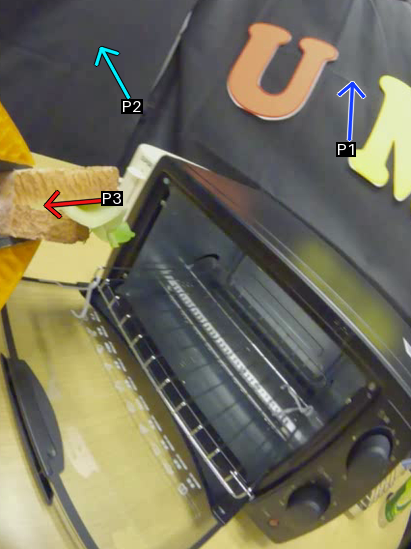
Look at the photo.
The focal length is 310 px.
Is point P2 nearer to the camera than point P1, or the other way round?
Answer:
point P1
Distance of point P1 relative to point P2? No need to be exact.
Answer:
77 cm
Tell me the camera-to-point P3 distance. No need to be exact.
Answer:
11 cm
